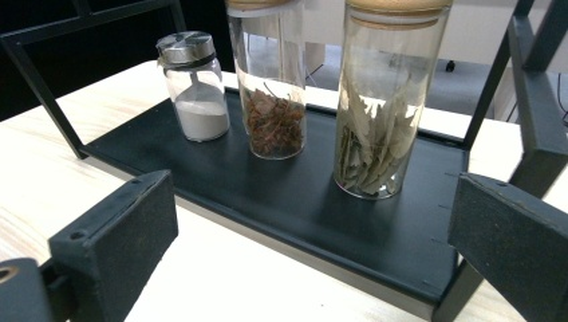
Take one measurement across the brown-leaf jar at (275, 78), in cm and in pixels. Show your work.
Actual span ≈ 6.2 cm
Opposite edges: (237, 80), (304, 78)
Apparent span = √((304 - 237)² + (80 - 78)²) = 67 px
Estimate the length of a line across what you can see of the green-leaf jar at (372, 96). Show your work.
Actual span ≈ 6.1 cm
Opposite edges: (339, 94), (425, 101)
Apparent span = √((425 - 339)² + (101 - 94)²) = 86 px
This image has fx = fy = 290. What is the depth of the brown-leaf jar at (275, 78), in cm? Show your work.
Depth = focal length × actual span / apparent span = 290 × 6.2 / 67 = 26.8 cm
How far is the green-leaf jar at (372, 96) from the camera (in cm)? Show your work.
Depth = focal length × actual span / apparent span = 290 × 6.1 / 86 = 20.6 cm
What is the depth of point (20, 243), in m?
0.246
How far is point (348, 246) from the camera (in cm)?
22.3
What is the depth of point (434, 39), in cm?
17.9
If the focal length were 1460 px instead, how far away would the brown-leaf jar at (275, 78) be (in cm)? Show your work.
Depth = focal length × actual span / apparent span = 1460 × 6.2 / 67 = 135.1 cm
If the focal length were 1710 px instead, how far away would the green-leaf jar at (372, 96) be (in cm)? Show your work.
Depth = focal length × actual span / apparent span = 1710 × 6.1 / 86 = 121.3 cm
